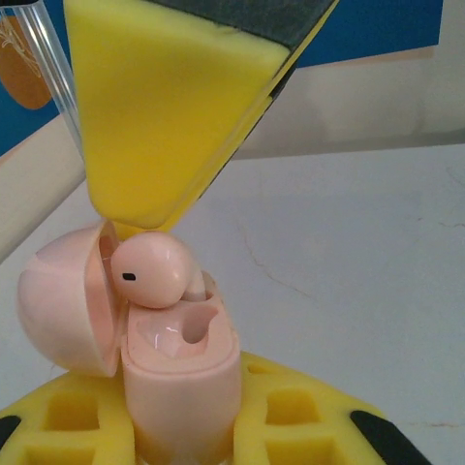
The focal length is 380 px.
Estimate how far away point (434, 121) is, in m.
0.59
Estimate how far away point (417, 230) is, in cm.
43.1
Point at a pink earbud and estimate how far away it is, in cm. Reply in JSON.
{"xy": [150, 271], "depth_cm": 7.0}
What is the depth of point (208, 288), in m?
0.08
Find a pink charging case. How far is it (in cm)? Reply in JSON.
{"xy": [181, 383], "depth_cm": 6.2}
